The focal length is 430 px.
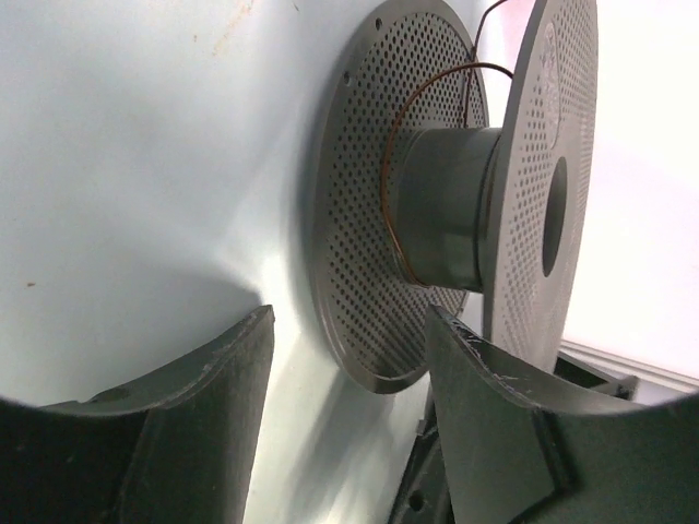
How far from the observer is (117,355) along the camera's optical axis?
0.108 metres

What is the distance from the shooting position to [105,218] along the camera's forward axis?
0.098 metres

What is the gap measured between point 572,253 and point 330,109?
189 mm

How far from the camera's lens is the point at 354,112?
166 mm

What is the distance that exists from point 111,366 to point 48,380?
1.4cm

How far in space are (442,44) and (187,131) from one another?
0.510 ft

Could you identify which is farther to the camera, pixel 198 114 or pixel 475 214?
pixel 475 214

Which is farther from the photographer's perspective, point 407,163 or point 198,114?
point 407,163

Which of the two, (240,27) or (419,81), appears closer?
(240,27)

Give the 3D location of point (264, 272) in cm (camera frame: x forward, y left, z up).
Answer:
(14.6, 3.0, -0.2)

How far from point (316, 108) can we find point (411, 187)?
0.072 metres

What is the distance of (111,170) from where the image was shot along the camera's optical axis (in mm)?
96

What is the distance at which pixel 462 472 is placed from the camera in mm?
102

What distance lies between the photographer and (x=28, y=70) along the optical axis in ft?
0.262

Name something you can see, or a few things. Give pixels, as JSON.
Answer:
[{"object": "thin dark wire", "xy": [383, 195]}]

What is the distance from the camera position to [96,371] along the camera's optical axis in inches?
4.11

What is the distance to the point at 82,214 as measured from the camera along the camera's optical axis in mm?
93

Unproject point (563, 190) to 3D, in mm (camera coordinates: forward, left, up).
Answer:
(214, -106, 38)
